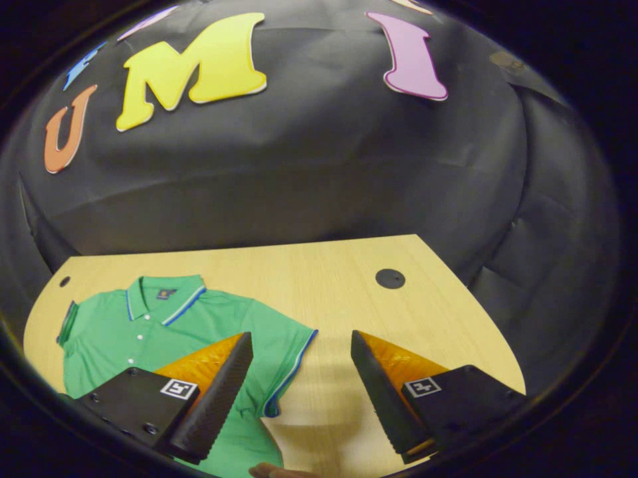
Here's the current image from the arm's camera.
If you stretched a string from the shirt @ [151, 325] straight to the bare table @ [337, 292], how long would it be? 31.7 cm.
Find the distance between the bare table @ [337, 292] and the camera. 33.6 cm.
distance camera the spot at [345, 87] 29.5 cm.
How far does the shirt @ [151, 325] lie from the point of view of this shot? 23.5 cm.
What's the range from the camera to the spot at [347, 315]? 29.3 cm.
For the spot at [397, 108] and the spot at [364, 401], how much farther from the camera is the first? 15.6 cm.
